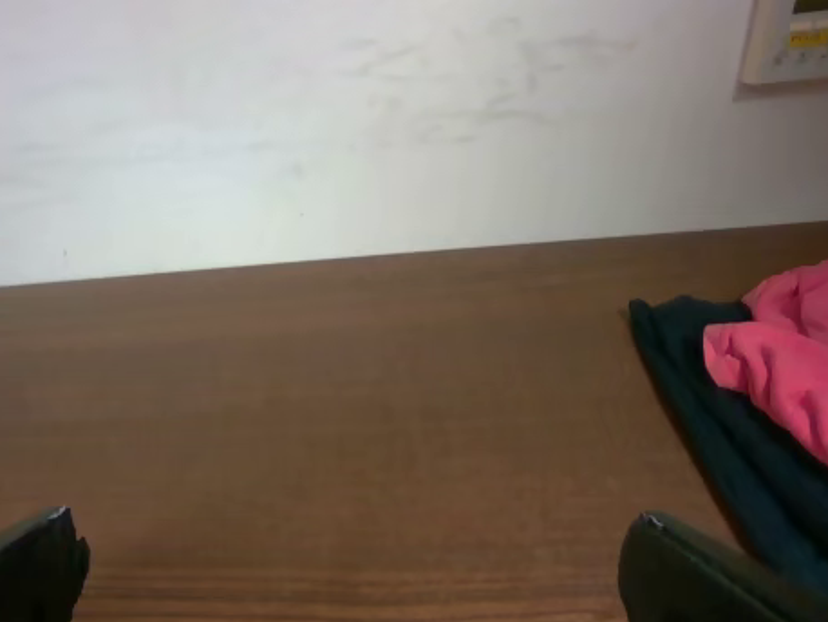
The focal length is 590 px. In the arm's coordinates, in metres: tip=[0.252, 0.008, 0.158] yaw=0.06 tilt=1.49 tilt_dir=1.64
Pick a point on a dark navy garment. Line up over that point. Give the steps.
Dark navy garment: pixel (816, 532)
Where the gripper would land: below the image
Offset right in the image ≈ 0.197 m
Offset up in the image ≈ 0.121 m
Image right, in the arm's axes = (cos(yaw), sin(yaw)) = (cos(0.06), sin(0.06)) = (0.998, 0.060)
Image up, in the arm's axes = (-sin(yaw), cos(yaw)) = (-0.060, 0.998)
Move = offset right * image right + offset up * image up = 0.197 * (0.998, 0.060) + 0.121 * (-0.060, 0.998) = (0.189, 0.133) m
New position = tip + move = (0.252, 0.008) + (0.189, 0.133) = (0.441, 0.141) m
Length of the move = sqrt(0.189^2 + 0.133^2) = 0.231 m
Already lined up (within 0.02 m)? 0.231 >= 0.02, so no
